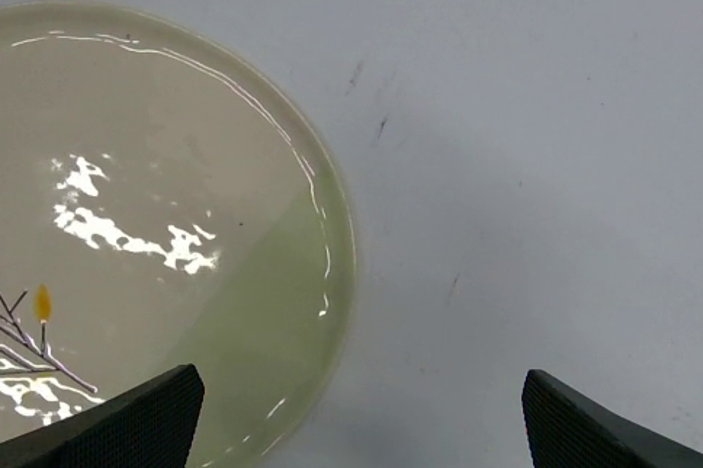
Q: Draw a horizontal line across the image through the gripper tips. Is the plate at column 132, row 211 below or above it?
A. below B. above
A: B
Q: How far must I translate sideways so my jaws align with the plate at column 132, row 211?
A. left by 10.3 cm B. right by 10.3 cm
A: A
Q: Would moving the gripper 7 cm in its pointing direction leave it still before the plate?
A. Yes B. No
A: A
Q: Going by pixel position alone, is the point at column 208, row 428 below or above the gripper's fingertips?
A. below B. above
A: A
